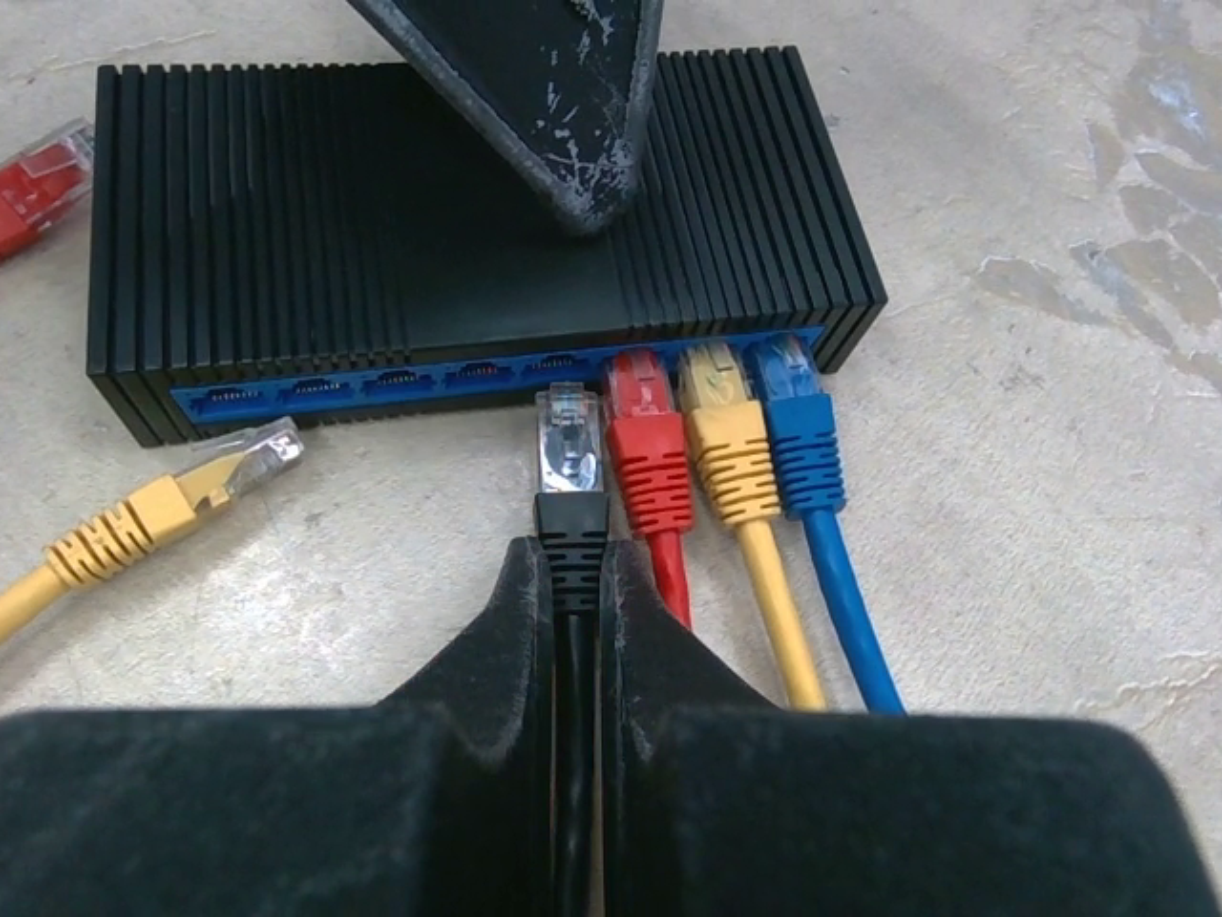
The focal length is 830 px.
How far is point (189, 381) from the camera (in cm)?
13.9
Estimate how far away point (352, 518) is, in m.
0.154
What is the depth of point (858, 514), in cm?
16.8
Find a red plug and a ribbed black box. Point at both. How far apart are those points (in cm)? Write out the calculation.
Red plug: at (648, 425), depth ≈ 15.0 cm
Ribbed black box: at (327, 239), depth ≈ 14.5 cm
Gap in the image plane ≈ 6.5 cm
Depth gap = 15.0 - 14.5 = 0.5 cm
Straight-line distance = √(gap in the image plane² + depth gap²) = √(6.5² + 0.5²) = 6.5 cm
